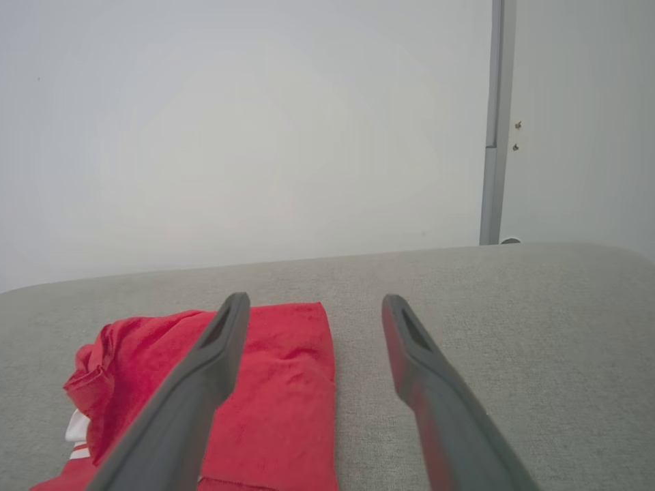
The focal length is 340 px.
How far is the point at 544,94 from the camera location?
0.58 meters

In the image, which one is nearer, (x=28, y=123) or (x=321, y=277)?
(x=321, y=277)

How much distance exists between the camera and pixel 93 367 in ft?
0.78

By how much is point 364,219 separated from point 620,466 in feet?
1.67

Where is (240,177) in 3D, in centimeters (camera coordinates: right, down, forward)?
(-16.8, -13.0, 64.1)

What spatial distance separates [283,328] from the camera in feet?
0.83

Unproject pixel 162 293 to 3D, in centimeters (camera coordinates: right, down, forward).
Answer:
(-22.8, 6.7, 45.3)

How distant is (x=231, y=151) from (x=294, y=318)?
1.495 feet

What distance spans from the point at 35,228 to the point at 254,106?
1.928 ft

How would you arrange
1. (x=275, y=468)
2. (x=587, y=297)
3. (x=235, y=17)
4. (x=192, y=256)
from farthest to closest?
(x=192, y=256), (x=235, y=17), (x=587, y=297), (x=275, y=468)

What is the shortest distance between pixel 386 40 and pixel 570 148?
386 millimetres

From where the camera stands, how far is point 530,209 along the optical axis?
0.68 m

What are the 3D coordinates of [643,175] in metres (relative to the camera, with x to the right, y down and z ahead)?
(0.578, -0.128, 0.624)

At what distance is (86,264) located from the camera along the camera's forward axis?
0.75 meters

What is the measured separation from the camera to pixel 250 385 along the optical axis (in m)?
0.23

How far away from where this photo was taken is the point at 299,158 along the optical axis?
2.030 feet

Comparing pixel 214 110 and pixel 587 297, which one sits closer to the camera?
pixel 587 297

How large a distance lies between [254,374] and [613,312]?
321 millimetres

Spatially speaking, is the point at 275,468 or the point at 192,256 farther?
the point at 192,256

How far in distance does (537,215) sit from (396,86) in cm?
38.3

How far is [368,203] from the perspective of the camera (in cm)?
64.6

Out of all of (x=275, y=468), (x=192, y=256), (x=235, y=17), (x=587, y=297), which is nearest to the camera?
(x=275, y=468)

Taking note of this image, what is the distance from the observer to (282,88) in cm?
56.6
